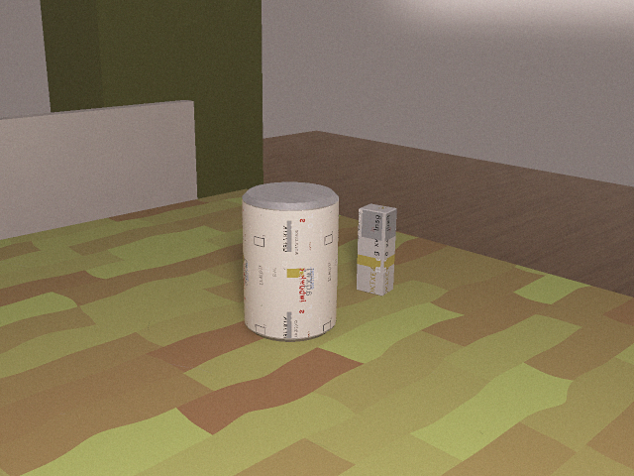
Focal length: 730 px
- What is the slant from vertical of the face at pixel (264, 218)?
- around 0°
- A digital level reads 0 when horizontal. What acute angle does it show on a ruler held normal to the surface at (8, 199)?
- around 0°
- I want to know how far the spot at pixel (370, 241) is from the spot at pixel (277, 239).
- around 134mm
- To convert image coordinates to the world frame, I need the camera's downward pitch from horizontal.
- around 18°
